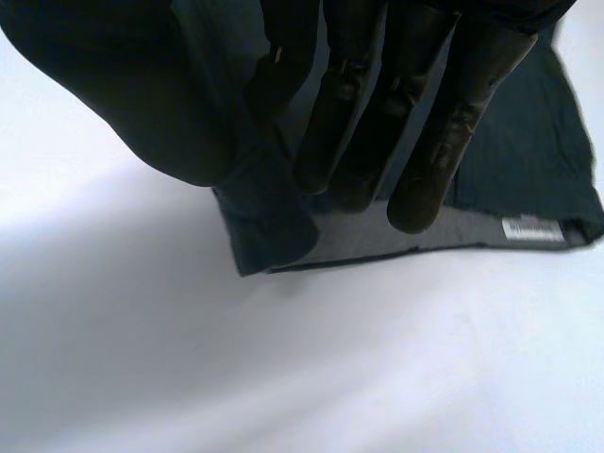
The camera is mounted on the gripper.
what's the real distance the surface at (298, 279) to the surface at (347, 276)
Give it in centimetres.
4.0

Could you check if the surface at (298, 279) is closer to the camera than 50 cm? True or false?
true

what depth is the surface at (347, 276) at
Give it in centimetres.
29.3

